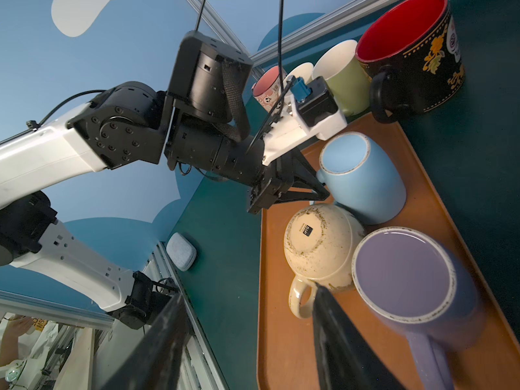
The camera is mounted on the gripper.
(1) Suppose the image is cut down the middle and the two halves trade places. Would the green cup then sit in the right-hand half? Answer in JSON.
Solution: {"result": "no"}
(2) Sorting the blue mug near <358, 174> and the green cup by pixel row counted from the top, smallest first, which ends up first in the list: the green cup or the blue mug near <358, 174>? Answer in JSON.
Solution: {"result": "the green cup"}
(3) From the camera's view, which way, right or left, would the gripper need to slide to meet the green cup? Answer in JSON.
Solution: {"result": "right"}
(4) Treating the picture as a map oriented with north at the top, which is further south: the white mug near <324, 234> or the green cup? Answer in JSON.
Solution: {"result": "the white mug"}
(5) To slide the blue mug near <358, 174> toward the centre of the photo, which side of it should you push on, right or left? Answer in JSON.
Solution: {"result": "right"}
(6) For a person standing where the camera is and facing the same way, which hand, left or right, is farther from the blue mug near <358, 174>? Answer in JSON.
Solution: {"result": "left"}
